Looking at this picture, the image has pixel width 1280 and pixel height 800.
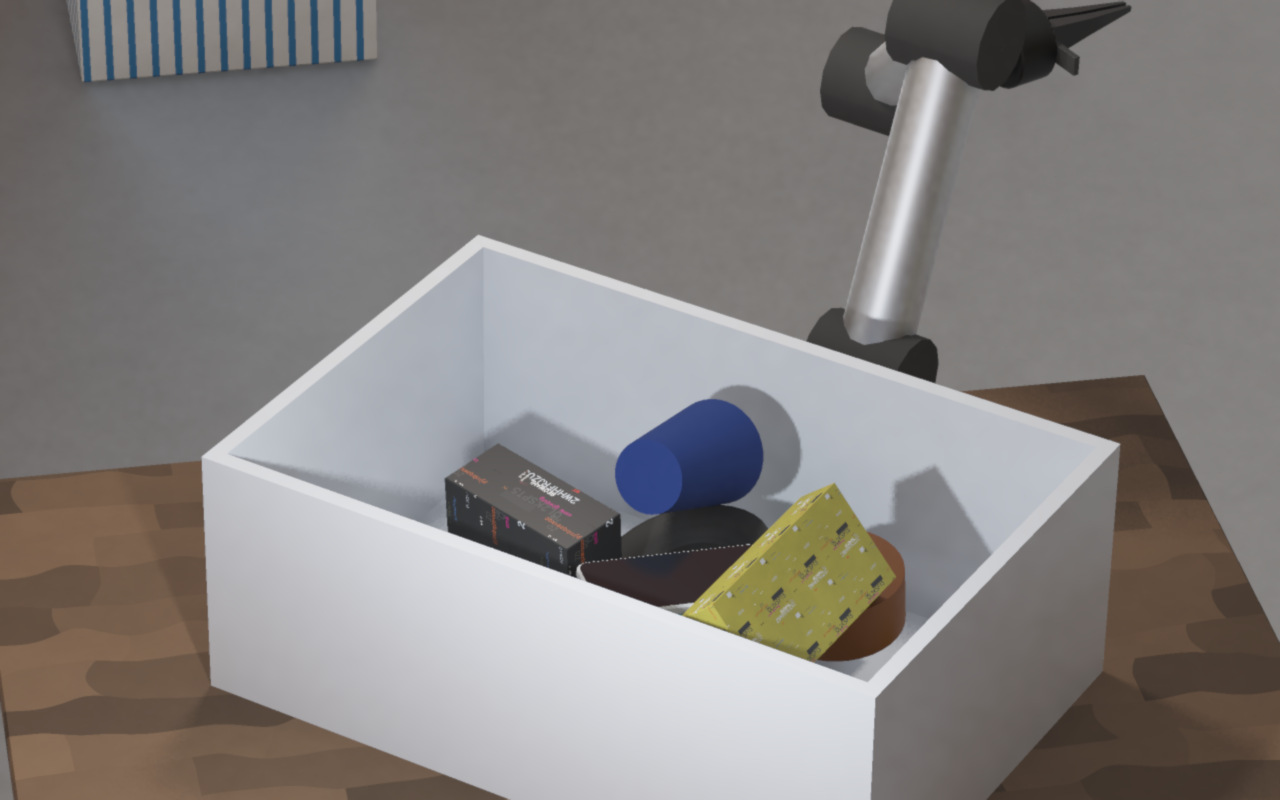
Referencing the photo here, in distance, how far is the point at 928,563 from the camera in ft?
13.431

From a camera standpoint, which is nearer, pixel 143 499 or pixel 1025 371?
pixel 143 499

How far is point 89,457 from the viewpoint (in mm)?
5507

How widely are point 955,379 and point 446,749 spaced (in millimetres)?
1836

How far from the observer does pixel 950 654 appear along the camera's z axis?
12.350ft

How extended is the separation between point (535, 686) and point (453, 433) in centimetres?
45.2

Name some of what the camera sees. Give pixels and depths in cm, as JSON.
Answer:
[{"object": "cup", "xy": [692, 460], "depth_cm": 394.6}]

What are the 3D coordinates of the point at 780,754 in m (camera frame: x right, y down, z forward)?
(0.105, 0.264, 3.737)

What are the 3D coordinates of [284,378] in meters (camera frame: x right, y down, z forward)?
(-0.400, -0.024, 5.648)

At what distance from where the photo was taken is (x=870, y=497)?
4.094 m

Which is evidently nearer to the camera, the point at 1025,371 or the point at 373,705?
the point at 373,705

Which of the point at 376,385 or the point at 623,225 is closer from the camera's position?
the point at 376,385

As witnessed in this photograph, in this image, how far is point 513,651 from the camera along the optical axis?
12.581 ft

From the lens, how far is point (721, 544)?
4.024 m

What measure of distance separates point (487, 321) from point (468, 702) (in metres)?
0.454

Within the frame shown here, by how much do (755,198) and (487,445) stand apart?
1.747 meters

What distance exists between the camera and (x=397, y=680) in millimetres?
3918

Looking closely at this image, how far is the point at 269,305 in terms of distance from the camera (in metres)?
5.779
